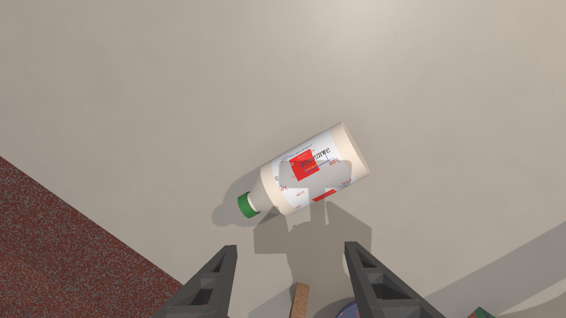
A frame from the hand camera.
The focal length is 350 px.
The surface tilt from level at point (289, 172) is 31 degrees.
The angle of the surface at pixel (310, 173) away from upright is 80 degrees.
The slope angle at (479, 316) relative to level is 90 degrees.
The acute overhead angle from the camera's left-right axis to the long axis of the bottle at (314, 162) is 32 degrees.
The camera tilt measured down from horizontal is 72 degrees.
